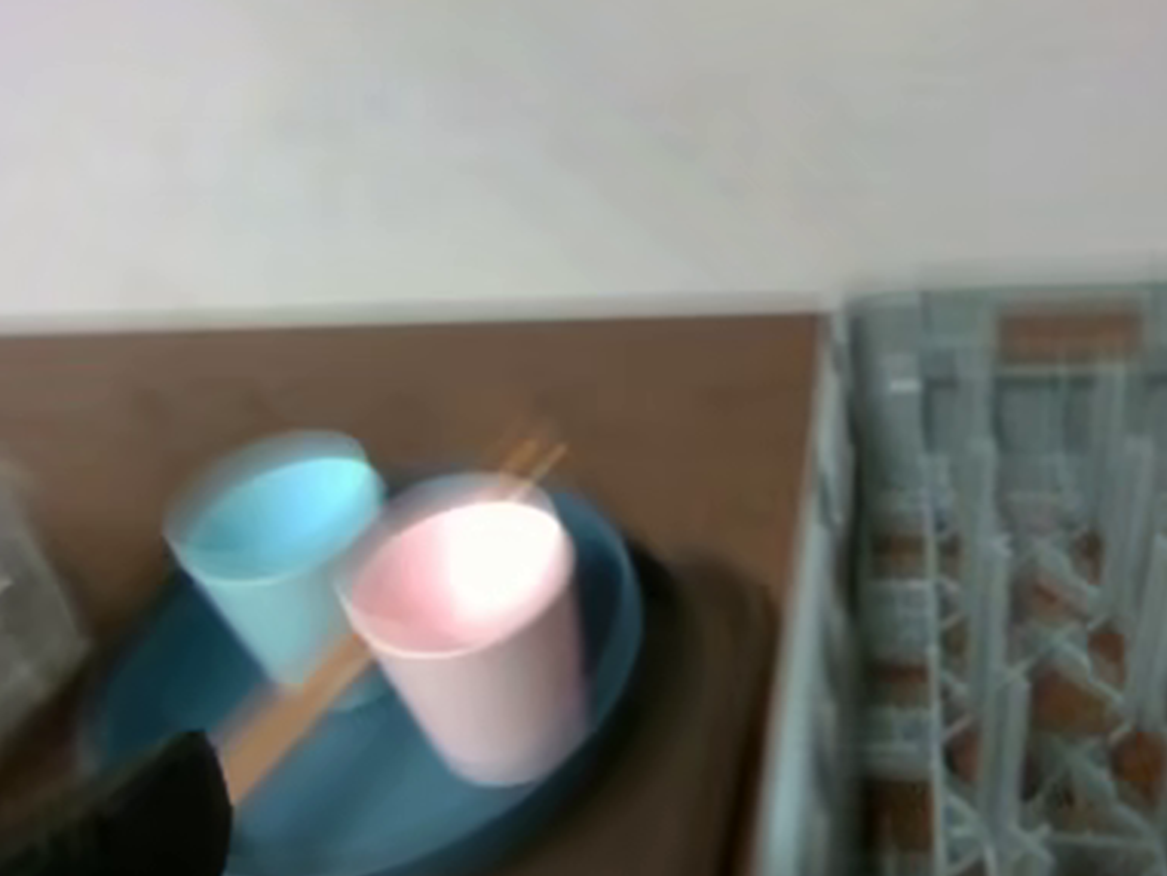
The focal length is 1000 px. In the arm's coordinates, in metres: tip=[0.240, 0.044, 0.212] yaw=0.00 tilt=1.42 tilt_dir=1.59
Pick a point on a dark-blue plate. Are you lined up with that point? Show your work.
Dark-blue plate: pixel (366, 828)
Going straight down, the gripper lands: below the image
Offset right in the image ≈ -0.152 m
Offset up in the image ≈ 0.163 m
Image right, in the arm's axes = (cos(yaw), sin(yaw)) = (cos(0.00), sin(0.00)) = (1.000, 0.000)
Image up, in the arm's axes = (-sin(yaw), cos(yaw)) = (0.000, 1.000)
Move = offset right × image right + offset up × image up = -0.152 × (1.000, 0.000) + 0.163 × (0.000, 1.000) = (-0.152, 0.163) m
Target = tip + move = (0.240, 0.044) + (-0.152, 0.163) = (0.088, 0.207) m
Length of the move = √((-0.152)² + 0.163²) = 0.223 m
Lined up (within 0.02 m)? 0.223 ≥ 0.02, so no
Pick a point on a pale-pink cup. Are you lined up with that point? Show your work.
Pale-pink cup: pixel (460, 604)
Going straight down, the gripper lands: below the image
Offset right in the image ≈ -0.113 m
Offset up in the image ≈ 0.222 m
Image right, in the arm's axes = (cos(yaw), sin(yaw)) = (cos(0.00), sin(0.00)) = (1.000, 0.000)
Image up, in the arm's axes = (-sin(yaw), cos(yaw)) = (0.000, 1.000)
Move = offset right × image right + offset up × image up = -0.113 × (1.000, 0.000) + 0.222 × (0.000, 1.000) = (-0.113, 0.222) m
Target = tip + move = (0.240, 0.044) + (-0.113, 0.222) = (0.127, 0.266) m
Length of the move = √((-0.113)² + 0.222²) = 0.249 m
Lined up (within 0.02 m)? 0.249 ≥ 0.02, so no
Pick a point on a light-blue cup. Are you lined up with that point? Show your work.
Light-blue cup: pixel (271, 516)
Going straight down, the gripper lands: below the image
Offset right in the image ≈ -0.195 m
Offset up in the image ≈ 0.263 m
Image right, in the arm's axes = (cos(yaw), sin(yaw)) = (cos(0.00), sin(0.00)) = (1.000, 0.000)
Image up, in the arm's axes = (-sin(yaw), cos(yaw)) = (0.000, 1.000)
Move = offset right × image right + offset up × image up = -0.195 × (1.000, 0.000) + 0.263 × (0.000, 1.000) = (-0.195, 0.263) m
Target = tip + move = (0.240, 0.044) + (-0.195, 0.263) = (0.045, 0.307) m
Length of the move = √((-0.195)² + 0.263²) = 0.327 m
Lined up (within 0.02 m)? 0.327 ≥ 0.02, so no
